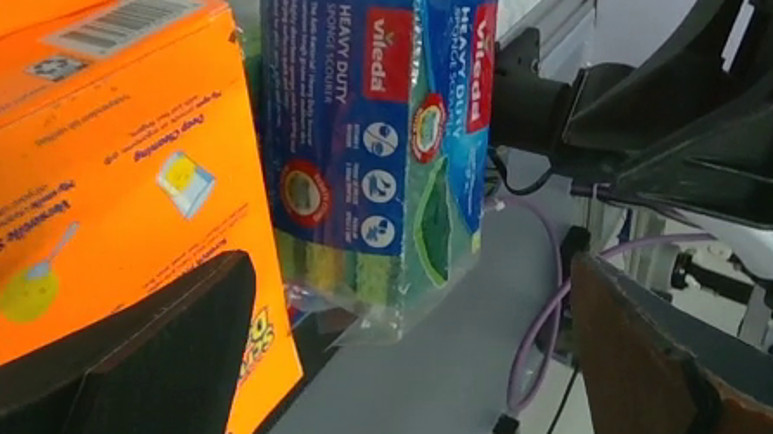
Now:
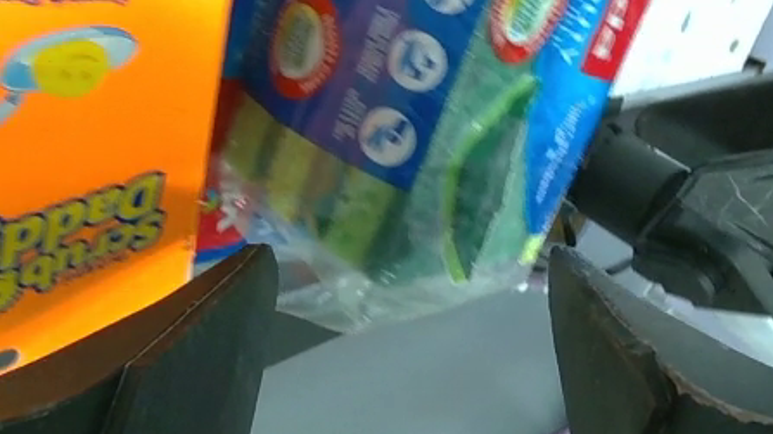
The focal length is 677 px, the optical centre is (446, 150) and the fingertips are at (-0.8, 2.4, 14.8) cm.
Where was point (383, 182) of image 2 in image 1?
[382, 255]
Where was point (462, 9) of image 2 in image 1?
[393, 150]
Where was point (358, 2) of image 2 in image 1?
[331, 163]
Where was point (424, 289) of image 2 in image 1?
[425, 297]
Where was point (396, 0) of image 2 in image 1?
[354, 156]
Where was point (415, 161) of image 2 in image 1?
[397, 238]
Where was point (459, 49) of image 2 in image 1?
[400, 173]
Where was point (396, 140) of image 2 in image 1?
[383, 231]
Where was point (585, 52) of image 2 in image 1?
[465, 124]
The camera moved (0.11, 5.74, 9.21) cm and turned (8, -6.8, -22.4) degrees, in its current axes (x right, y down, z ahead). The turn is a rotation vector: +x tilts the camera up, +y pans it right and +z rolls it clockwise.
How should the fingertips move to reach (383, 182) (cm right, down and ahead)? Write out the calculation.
Same point in image 1: (382, 255)
Lens distortion: small
Corrected for the turn = (382, 255) rotated by (-8, 6.8, 22.4) degrees = (405, 333)
Parallax in y = 333 − 182 = 151 px
Pixels from centre = 333 − 150 = 183 px
Depth = (focal length × move down − pixels from centre × move ahead) ÷ parallax = (677 × 5.74 − 183 × 9.21) ÷ 151 = (3885.98 − 1685.43) ÷ 151 = 2200.55 ÷ 151 = 14.6 cm
Right of the camera = (x − centre x) × depth ÷ focal length = (383 − 446) × 14.6 ÷ 677 = -1.4 cm
Down from the camera = (y − centre y) × depth ÷ focal length = (182 − 150) × 14.6 ÷ 677 = 0.7 cm
Offset = (right, down, depth) − fingertips = (-1.4, 0.7, 14.6) − (-0.8, 2.4, 14.8) = (-0.6, -1.7, -0.2) cm
Between the fingers? maybe
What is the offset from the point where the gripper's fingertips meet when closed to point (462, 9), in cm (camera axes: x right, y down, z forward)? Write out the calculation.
Same point in image 1: (393, 150)
Lens distortion: small
Corrected for the turn = (393, 150) rotated by (-8, 6.8, 22.4) degrees = (457, 238)
Parallax in y = 238 − 9 = 229 px
Pixels from centre = 238 − 150 = 88 px
Depth = (focal length × move down − pixels from centre × move ahead) ÷ parallax = (677 × 5.74 − 88 × 9.21) ÷ 229 = (3885.98 − 810.48) ÷ 229 = 3075.5 ÷ 229 = 13.4 cm
Right of the camera = (x − centre x) × depth ÷ focal length = (462 − 446) × 13.4 ÷ 677 = 0.3 cm
Down from the camera = (y − centre y) × depth ÷ focal length = (9 − 150) × 13.4 ÷ 677 = -2.8 cm
Offset = (right, down, depth) − fingertips = (0.3, -2.8, 13.4) − (-0.8, 2.4, 14.8) = (1.1, -5.2, -1.4) cm
Between the fingers? no
